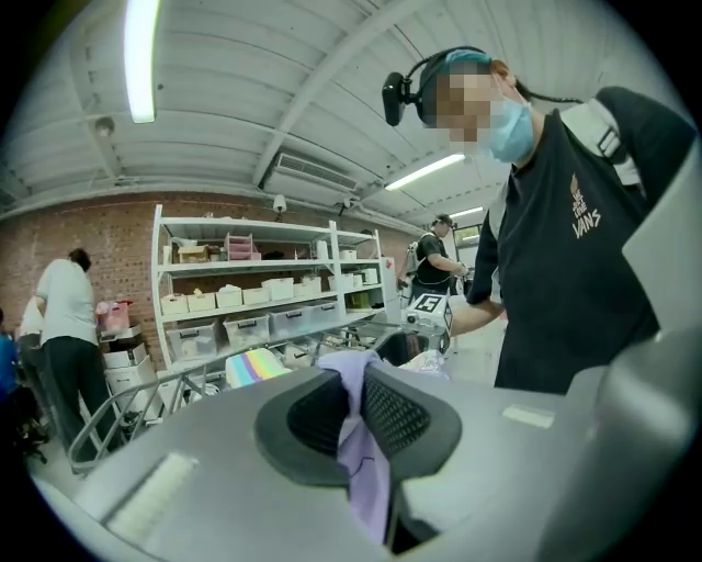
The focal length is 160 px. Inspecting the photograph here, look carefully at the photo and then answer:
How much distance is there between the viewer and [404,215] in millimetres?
4515

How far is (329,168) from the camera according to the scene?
7.206 ft

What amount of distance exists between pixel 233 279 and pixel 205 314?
30.53 inches

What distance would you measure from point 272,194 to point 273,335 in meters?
1.92

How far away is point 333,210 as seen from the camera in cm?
292.6

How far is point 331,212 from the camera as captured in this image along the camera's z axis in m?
3.01

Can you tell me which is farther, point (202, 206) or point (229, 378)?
point (202, 206)

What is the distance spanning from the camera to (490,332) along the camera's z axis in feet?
7.22

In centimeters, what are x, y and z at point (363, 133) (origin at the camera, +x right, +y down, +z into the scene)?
(17.1, -176.8, 159.8)

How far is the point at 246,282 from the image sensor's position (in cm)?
193.8

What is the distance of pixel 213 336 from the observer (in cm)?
118.8

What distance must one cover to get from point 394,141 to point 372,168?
0.65 m

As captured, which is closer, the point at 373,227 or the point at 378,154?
the point at 378,154

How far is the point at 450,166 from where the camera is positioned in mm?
2245

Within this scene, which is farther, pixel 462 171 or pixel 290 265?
pixel 462 171

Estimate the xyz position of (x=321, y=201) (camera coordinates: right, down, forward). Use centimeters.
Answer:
(-47.4, -137.0, 268.4)

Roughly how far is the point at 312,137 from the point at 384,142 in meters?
0.92
